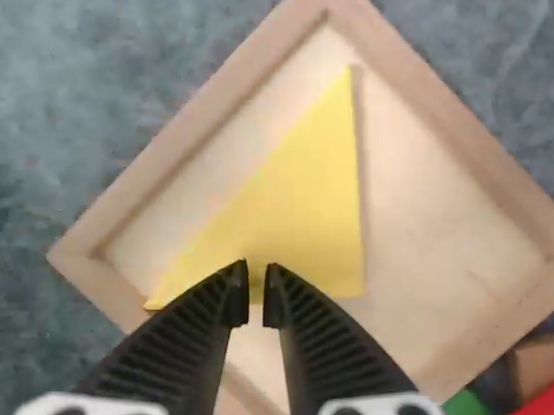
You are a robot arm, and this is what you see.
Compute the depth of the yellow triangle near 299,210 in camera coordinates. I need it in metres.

0.134 metres

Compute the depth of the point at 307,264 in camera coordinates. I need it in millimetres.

137 millimetres

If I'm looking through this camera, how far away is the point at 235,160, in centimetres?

13.3 centimetres

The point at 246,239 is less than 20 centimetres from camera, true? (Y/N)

Y

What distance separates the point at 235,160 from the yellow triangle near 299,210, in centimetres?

2.6 centimetres

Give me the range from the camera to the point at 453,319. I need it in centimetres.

13.6 centimetres

